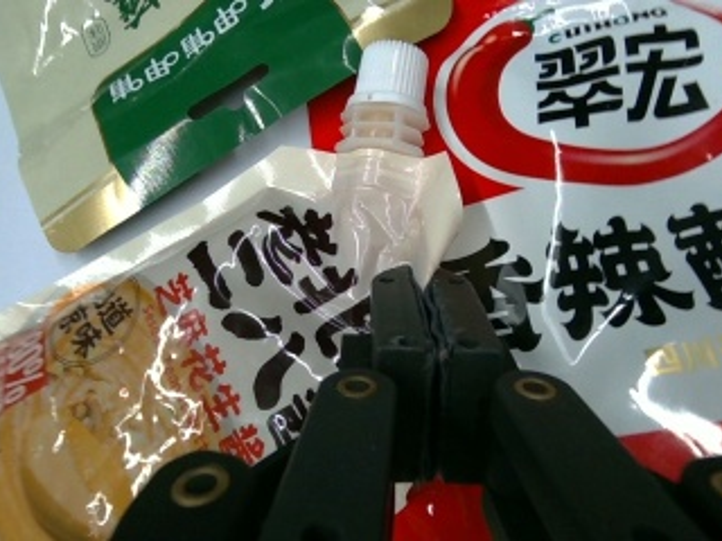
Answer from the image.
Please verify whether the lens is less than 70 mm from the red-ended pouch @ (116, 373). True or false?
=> False
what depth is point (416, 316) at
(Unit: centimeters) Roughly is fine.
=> 8 cm
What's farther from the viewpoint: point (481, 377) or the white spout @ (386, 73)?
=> The white spout @ (386, 73)
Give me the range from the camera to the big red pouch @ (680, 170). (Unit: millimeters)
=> 113 mm
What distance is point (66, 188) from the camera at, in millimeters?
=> 137 mm
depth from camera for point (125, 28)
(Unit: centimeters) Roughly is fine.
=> 15 cm
